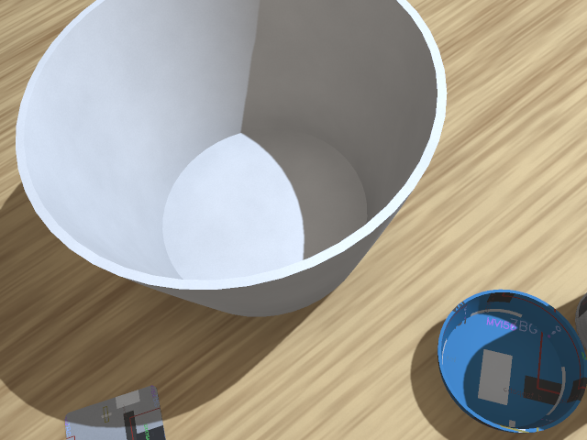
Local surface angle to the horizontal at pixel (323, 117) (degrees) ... 76 deg
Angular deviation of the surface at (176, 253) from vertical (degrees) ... 90 deg
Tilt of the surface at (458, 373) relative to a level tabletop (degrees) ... 0 deg
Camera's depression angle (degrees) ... 61 deg
